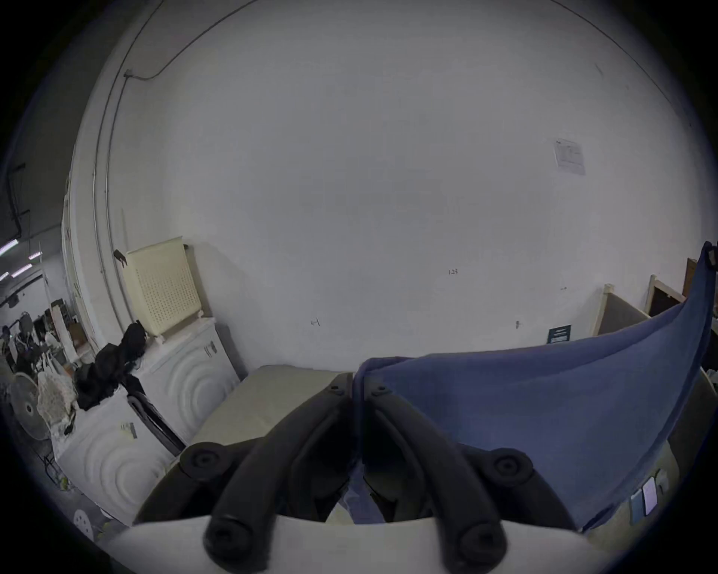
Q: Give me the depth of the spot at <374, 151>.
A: approximately 700 millimetres
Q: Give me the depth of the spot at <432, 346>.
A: approximately 924 millimetres
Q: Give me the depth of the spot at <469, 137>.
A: approximately 610 millimetres
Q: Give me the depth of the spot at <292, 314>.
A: approximately 1010 millimetres
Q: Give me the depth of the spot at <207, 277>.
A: approximately 1059 millimetres
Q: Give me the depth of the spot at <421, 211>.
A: approximately 749 millimetres
